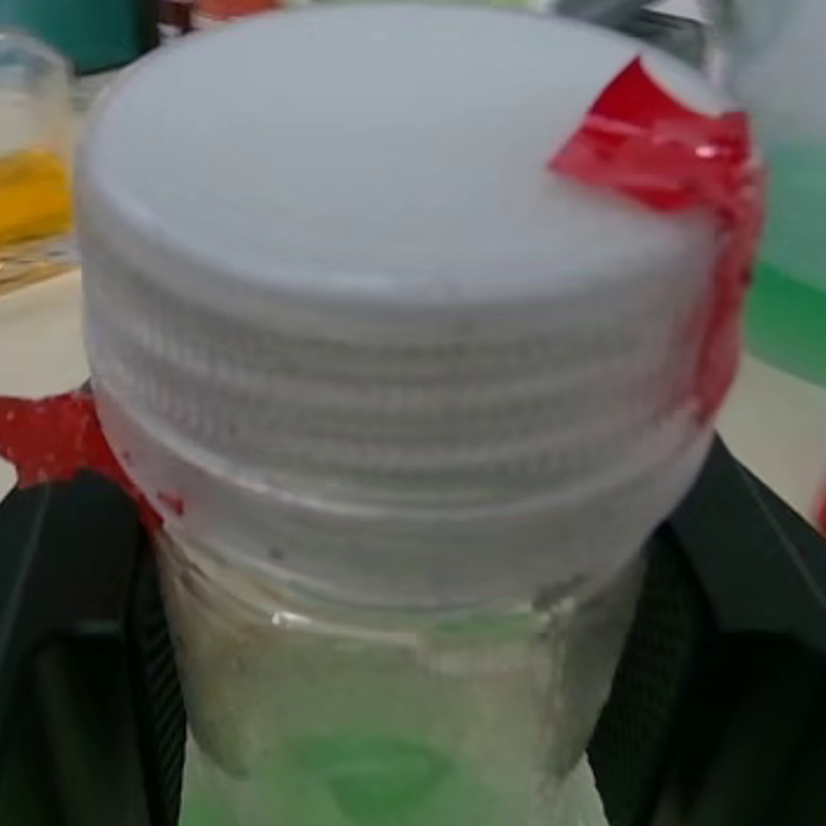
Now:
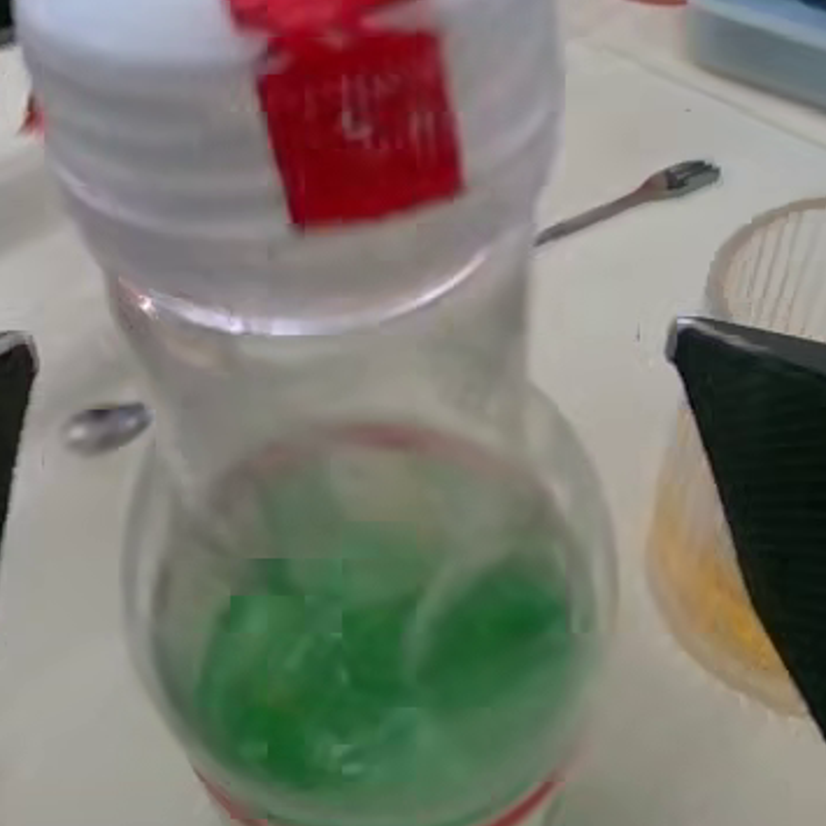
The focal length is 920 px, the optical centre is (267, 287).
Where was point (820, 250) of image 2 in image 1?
hidden
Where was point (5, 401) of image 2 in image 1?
on the gripper
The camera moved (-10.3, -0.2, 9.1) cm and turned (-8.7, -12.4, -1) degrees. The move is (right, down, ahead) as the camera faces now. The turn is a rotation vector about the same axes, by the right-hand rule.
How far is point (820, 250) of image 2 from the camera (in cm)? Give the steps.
In image 1: hidden, so can't triangulate
Estimated depth ≈ 18.8 cm
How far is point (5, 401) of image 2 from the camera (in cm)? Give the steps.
In image 1: it moves with the camera, so can't triangulate
Estimated depth ≈ 9.1 cm
